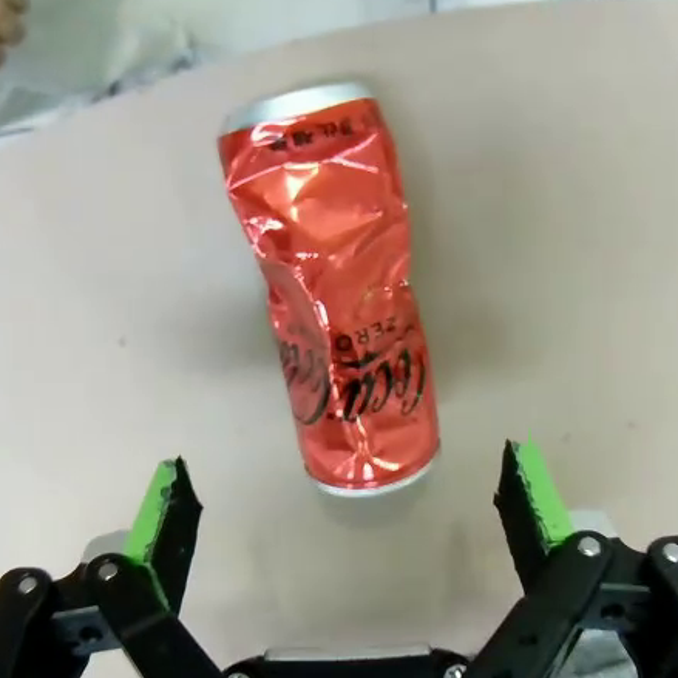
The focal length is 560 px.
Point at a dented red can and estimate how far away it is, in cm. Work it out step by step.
Location: (331, 283)
Edges: (268, 311), (409, 270)
Span in pixels = √((409 − 268)² + (311 − 270)²) = 147 px
True span ≈ 4.5 cm
Depth = focal length × true span / span in pixels = 560 × 4.5 / 147 = 17.1 cm
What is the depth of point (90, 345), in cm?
22.1
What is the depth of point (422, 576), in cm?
25.0
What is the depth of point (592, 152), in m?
0.190
